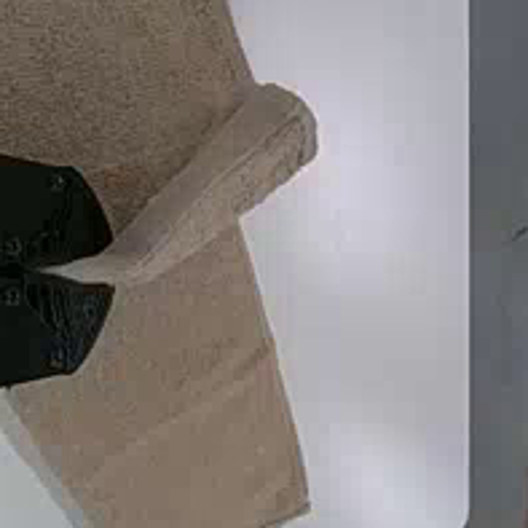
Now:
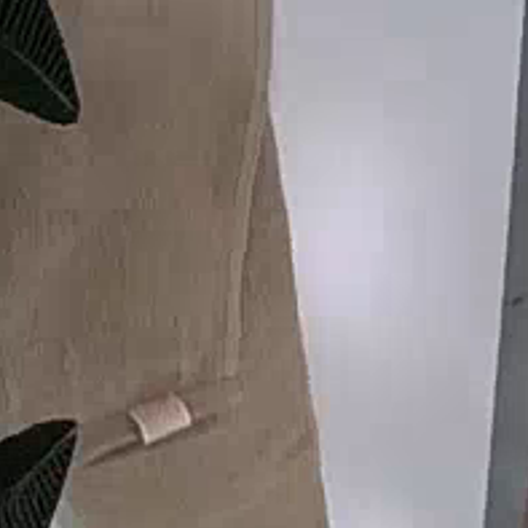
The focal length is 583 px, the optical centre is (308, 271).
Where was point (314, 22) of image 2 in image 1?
out of view
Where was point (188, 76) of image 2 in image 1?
out of view
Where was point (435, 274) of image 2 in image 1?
[390, 180]
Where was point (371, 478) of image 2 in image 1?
[339, 391]
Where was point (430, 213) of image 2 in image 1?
[377, 112]
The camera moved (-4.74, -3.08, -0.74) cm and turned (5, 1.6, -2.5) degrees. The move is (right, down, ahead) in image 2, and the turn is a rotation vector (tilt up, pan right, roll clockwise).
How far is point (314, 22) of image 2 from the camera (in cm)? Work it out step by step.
Same point in image 1: out of view, so can't triangulate
Estimated depth ≈ 30.7 cm
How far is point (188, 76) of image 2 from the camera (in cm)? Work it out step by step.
Same point in image 1: out of view, so can't triangulate
Estimated depth ≈ 24.6 cm
